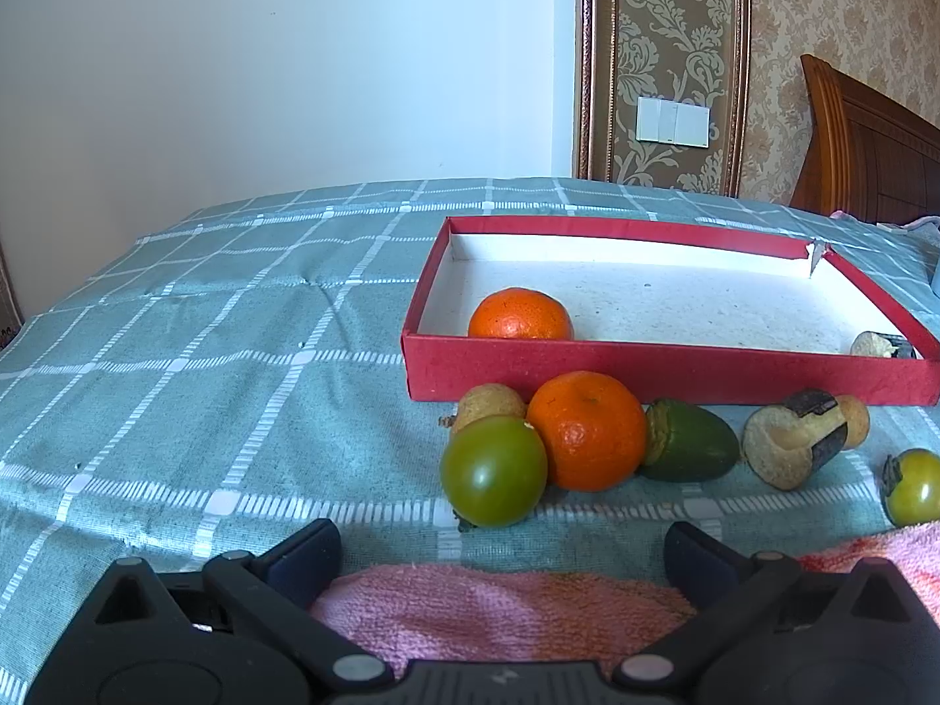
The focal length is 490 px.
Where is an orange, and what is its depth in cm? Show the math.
Position in the image: (519, 315)
Edges: (474, 312), (568, 315)
Apparent span = √((568 - 474)² + (315 - 312)²) = 94 px
Physical span ≈ 4.1 cm
Depth = focal length · physical span / apparent span = 490 · 4.1 / 94 = 21.4 cm
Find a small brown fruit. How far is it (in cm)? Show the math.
Position in the image: (486, 401)
Edges: (456, 411), (521, 397)
Apparent span = √((521 - 456)² + (411 - 397)²) = 66 px
Physical span ≈ 2.4 cm
Depth = focal length · physical span / apparent span = 490 · 2.4 / 66 = 17.8 cm
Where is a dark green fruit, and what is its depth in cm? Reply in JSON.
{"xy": [687, 440], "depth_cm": 16.7}
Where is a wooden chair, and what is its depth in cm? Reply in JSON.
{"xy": [872, 142], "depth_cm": 88.6}
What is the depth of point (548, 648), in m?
0.105
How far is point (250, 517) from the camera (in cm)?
16.0
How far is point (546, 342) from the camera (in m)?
0.195
